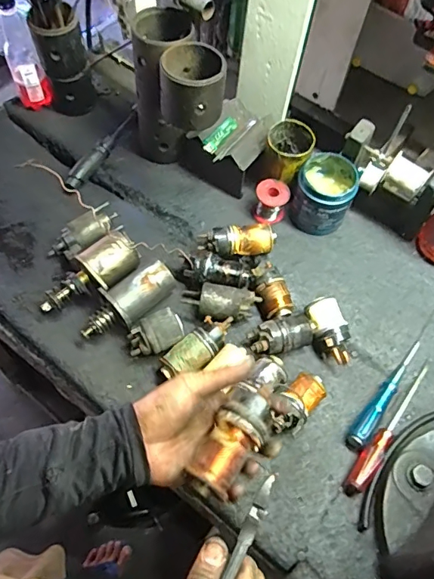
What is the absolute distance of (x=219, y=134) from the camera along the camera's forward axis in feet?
2.500

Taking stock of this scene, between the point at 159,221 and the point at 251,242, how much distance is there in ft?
0.568

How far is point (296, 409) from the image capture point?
58.1 cm

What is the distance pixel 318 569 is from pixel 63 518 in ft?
3.172

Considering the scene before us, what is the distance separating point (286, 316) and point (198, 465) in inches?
12.40

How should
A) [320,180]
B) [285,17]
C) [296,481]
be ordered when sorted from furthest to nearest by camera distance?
[285,17] → [320,180] → [296,481]

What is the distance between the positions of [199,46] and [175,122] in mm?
107

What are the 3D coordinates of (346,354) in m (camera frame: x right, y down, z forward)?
(0.189, 0.094, 0.667)

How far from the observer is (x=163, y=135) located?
2.562ft

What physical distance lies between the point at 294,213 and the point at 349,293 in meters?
0.159

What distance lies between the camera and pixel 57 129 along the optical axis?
917mm

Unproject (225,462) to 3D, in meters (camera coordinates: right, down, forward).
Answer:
(0.008, 0.153, 0.407)

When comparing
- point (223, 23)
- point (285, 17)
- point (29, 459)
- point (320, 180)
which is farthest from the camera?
point (223, 23)

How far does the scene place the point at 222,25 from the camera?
2269 mm

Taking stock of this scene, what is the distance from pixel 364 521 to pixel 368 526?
1.2 centimetres

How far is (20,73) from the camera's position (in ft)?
2.750

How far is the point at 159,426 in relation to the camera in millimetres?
406

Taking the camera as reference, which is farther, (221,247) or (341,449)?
(221,247)

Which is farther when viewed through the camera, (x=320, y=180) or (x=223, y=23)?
(x=223, y=23)

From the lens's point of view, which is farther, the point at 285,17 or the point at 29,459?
the point at 285,17

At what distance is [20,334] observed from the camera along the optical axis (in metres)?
0.688

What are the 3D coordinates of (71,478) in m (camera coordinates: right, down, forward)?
(-0.123, 0.159, 0.387)

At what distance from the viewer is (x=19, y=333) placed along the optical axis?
690mm
